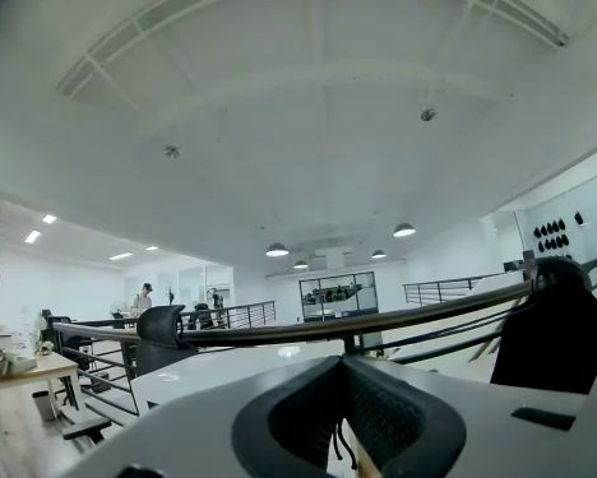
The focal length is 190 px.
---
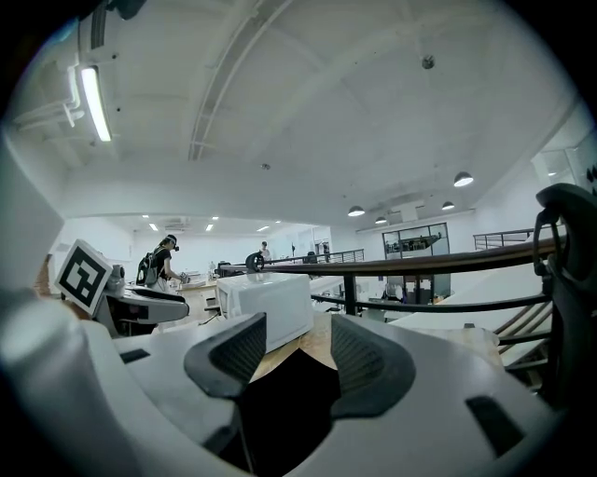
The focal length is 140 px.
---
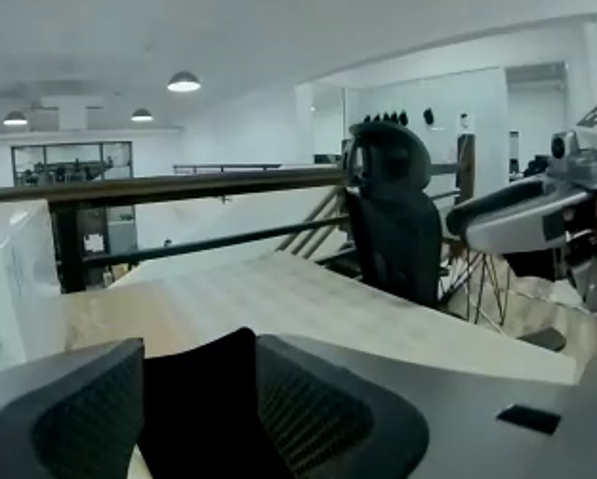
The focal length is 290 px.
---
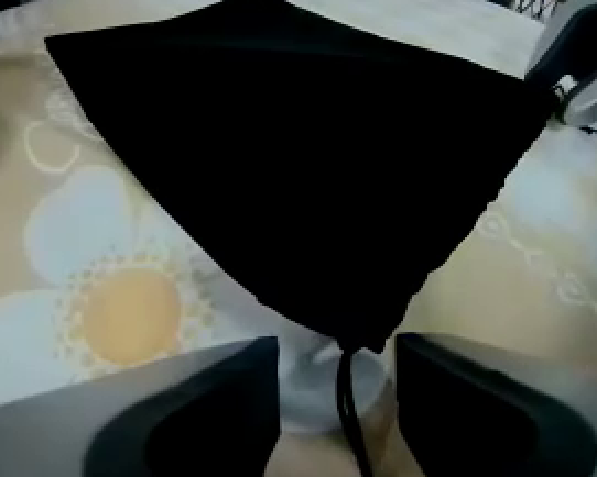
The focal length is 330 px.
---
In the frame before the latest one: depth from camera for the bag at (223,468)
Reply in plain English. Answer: I'd estimate 0.26m.
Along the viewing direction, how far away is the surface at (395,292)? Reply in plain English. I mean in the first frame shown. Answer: I'd say 6.51m.
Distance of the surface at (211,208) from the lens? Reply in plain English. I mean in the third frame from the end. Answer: About 2.67m from the camera.
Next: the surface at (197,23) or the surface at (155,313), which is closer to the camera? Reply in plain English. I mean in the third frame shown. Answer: Should be the surface at (155,313).
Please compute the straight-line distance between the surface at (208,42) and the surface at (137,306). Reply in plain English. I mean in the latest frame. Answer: Approximately 0.22m.
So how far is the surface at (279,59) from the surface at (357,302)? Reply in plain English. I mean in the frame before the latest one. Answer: Estimated: 4.19m.
